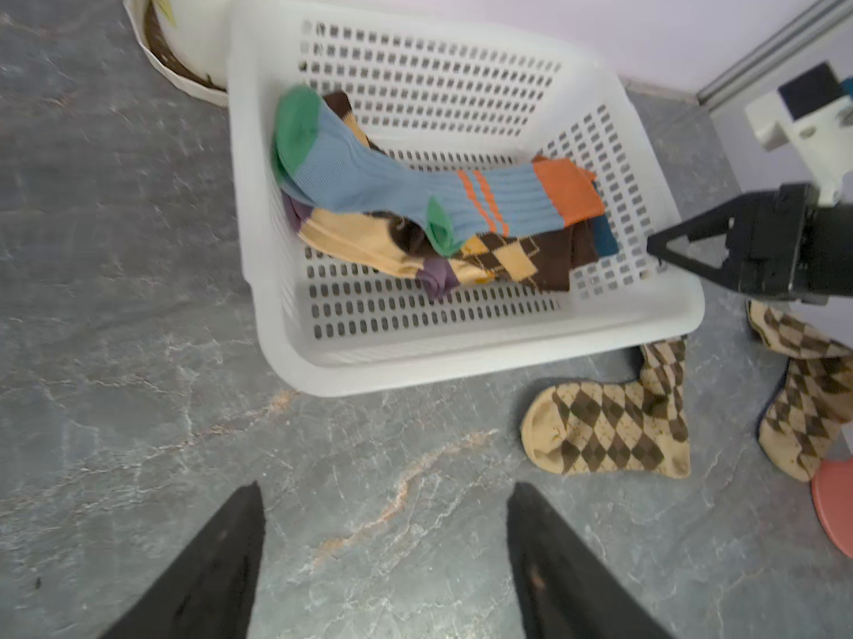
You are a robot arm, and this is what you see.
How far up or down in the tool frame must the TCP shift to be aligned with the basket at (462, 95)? Up: 0.075 meters.
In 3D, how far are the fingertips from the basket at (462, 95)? Roughly 0.351 meters.
